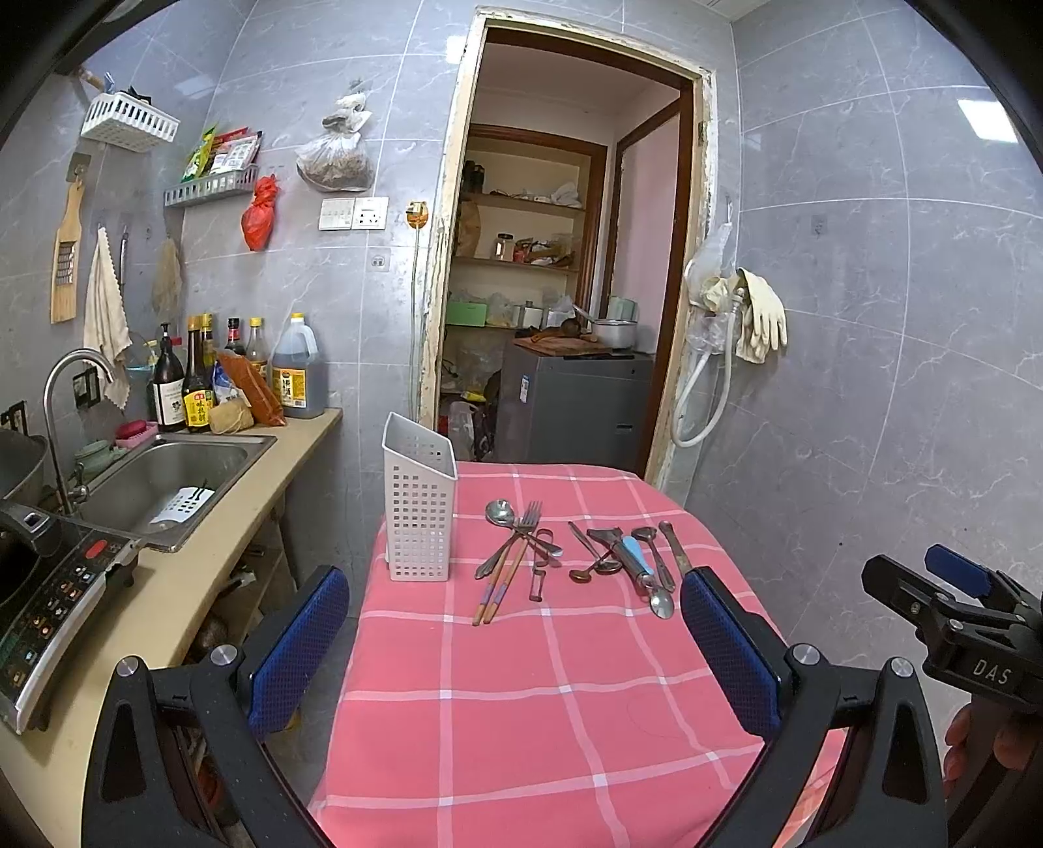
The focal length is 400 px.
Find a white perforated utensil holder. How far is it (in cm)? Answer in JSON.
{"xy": [418, 525], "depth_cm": 41.3}
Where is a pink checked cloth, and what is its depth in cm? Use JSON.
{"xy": [577, 719], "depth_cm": 27.3}
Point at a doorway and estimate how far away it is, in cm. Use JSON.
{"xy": [595, 281], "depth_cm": 208.3}
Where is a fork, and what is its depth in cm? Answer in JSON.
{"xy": [530, 519], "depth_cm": 59.3}
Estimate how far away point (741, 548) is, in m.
0.959
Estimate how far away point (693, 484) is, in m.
1.208
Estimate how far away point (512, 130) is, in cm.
169.8
